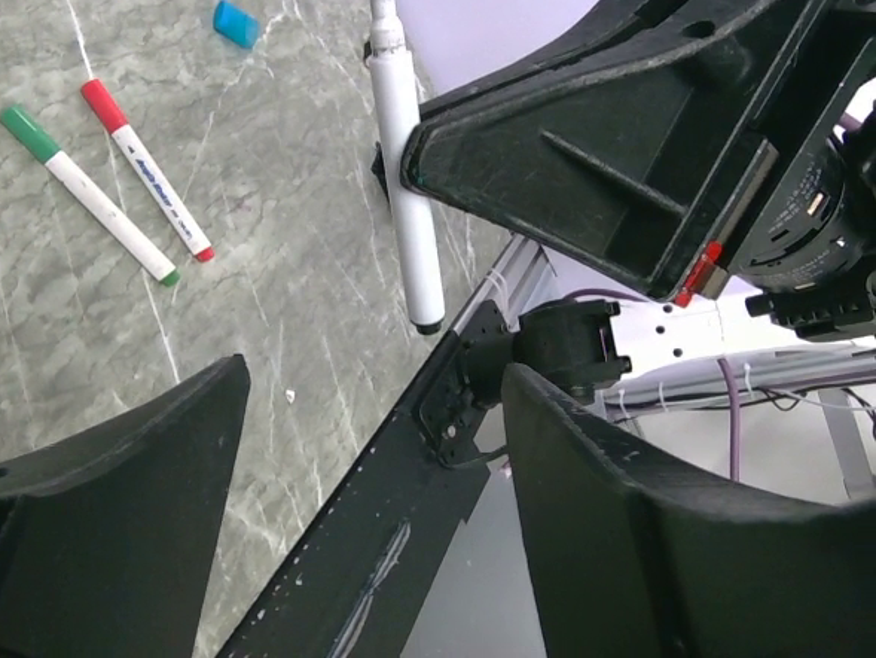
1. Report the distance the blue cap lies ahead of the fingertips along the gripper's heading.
14 inches
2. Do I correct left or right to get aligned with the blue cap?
Left
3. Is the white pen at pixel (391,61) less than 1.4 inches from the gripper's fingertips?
Nope
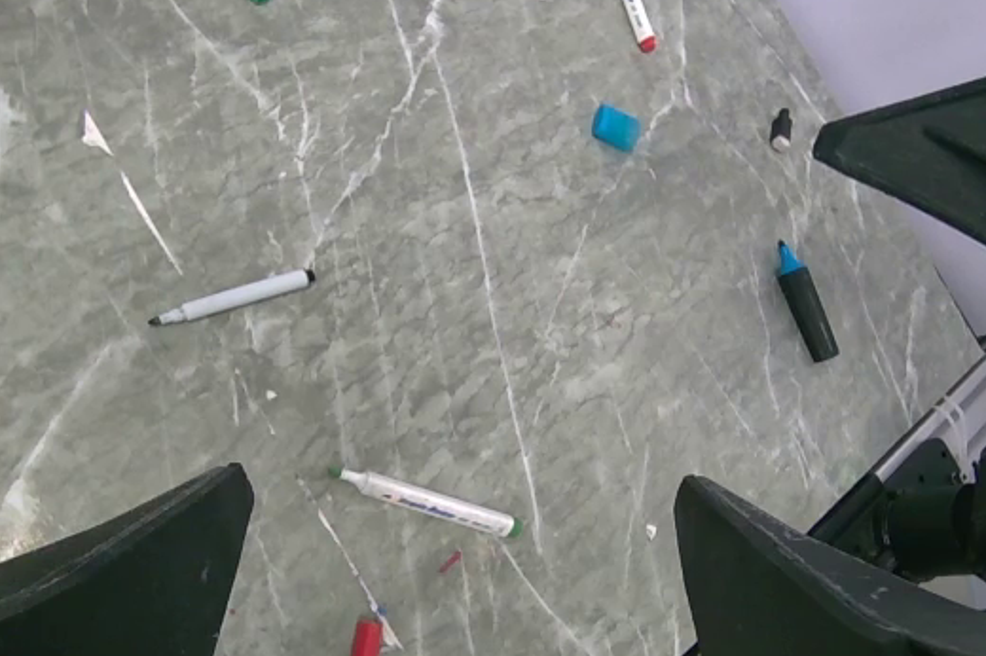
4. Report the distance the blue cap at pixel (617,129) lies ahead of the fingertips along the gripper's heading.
16 inches
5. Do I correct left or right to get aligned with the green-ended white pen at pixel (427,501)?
Left
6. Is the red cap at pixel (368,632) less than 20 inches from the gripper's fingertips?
Yep
